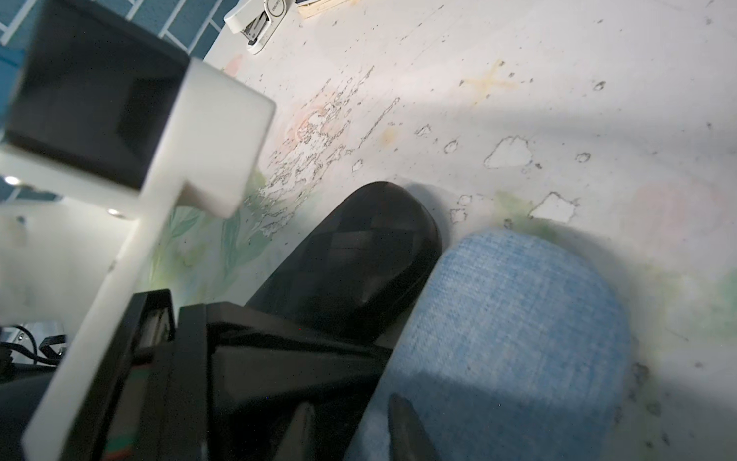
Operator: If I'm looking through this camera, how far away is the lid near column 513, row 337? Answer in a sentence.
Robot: Along the camera's viewing axis, the lid near column 513, row 337 is 0.09 m out.
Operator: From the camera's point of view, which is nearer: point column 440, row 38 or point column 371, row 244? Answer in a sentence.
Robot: Between point column 440, row 38 and point column 371, row 244, the one more in the foreground is point column 371, row 244.
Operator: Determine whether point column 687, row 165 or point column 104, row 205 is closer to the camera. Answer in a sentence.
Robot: In the depth comparison of point column 687, row 165 and point column 104, row 205, the closer one is point column 104, row 205.
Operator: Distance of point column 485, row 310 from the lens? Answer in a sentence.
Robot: Relative to the camera, point column 485, row 310 sits at a depth of 0.10 m.
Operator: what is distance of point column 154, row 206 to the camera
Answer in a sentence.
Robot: From the look of it, point column 154, row 206 is 0.07 m from the camera.
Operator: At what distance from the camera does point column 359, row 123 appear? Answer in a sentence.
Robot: The camera depth at point column 359, row 123 is 0.24 m.
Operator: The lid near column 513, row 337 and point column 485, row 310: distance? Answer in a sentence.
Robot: distance from the lid near column 513, row 337 to point column 485, row 310 is roughly 0.01 m
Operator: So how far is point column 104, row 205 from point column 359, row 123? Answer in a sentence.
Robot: Point column 359, row 123 lies at a distance from point column 104, row 205 of about 0.20 m.
